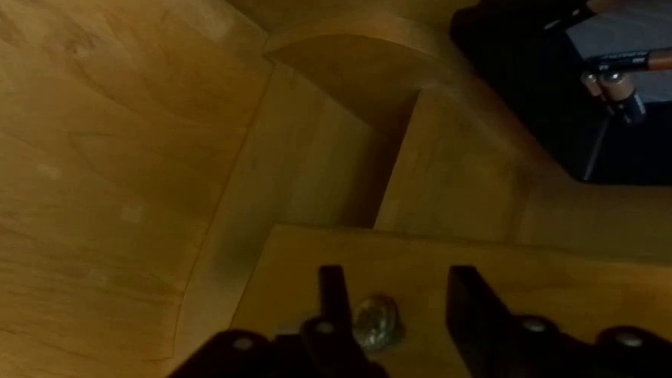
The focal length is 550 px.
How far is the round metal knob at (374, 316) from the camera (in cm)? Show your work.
Actual span ≈ 1.9 cm
Edge pixels: (368, 297), (385, 348)
Span in the image = √((385 − 368)² + (348 − 297)²) = 54 px
Distance = focal length × actual span ÷ span in the image = 550 × 1.9 ÷ 54 = 19.4 cm
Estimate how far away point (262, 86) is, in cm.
41.1
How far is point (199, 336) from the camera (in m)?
0.388
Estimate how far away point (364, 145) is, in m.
0.466
